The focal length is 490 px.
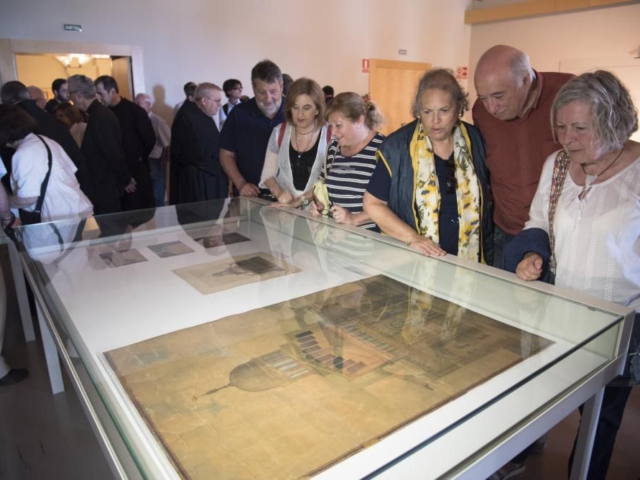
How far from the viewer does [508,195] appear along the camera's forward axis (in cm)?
204

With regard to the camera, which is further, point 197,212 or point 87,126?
point 87,126

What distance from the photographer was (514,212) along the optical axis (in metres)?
2.03

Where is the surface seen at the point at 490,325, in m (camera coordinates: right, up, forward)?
(0.44, -0.22, 1.26)

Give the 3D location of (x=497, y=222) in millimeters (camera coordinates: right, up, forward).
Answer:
(773, 77, 2140)

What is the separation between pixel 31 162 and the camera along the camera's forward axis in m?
2.76

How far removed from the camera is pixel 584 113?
142cm

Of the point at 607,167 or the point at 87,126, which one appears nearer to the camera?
the point at 607,167

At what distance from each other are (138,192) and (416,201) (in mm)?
3872

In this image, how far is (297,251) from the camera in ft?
6.31

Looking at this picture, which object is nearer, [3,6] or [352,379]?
[352,379]

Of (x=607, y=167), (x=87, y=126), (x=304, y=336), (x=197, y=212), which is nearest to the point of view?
(x=304, y=336)

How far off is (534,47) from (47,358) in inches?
357

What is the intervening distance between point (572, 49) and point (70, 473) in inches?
361

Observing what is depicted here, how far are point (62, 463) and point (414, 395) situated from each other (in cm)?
187

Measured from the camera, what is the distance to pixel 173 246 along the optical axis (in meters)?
2.04

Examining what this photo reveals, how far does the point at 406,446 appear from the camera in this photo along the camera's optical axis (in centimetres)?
83

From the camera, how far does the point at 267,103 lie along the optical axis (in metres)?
3.19

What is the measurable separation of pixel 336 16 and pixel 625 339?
757cm

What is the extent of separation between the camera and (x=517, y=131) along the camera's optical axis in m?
1.98

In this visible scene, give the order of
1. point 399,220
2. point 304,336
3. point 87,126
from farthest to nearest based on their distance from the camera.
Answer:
point 87,126 → point 399,220 → point 304,336

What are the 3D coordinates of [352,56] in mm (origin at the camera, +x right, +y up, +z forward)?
(534, 3033, 8098)

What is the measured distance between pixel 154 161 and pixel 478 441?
5924 millimetres
